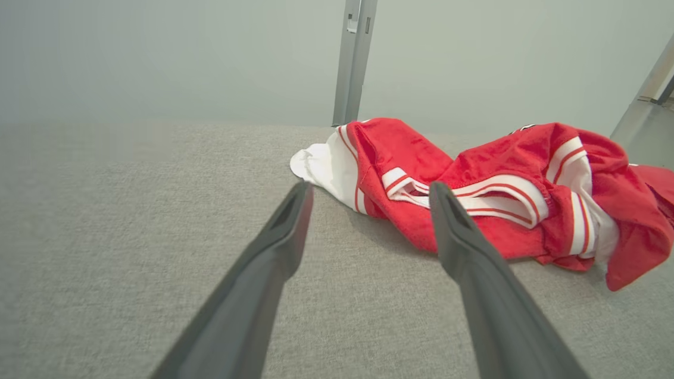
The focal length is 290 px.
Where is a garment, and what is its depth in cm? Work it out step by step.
Location: (559, 203)
Opposite edges: (308, 148), (669, 224)
Span in pixels = √((669 - 308)² + (224 - 148)²) = 369 px
Physical span ≈ 31.6 cm
Depth = focal length · physical span / span in pixels = 290 · 31.6 / 369 = 24.8 cm
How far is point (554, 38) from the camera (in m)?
0.73
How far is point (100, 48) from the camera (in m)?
0.51
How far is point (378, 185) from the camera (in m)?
0.23
